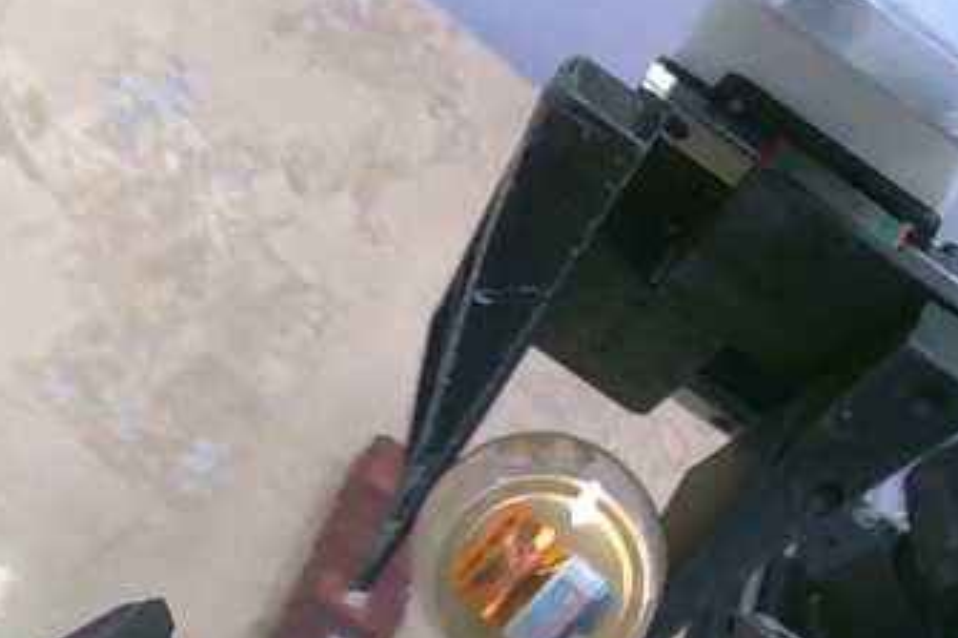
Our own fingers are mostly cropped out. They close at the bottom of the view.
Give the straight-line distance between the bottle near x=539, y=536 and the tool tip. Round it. I'd put it at 4 cm.
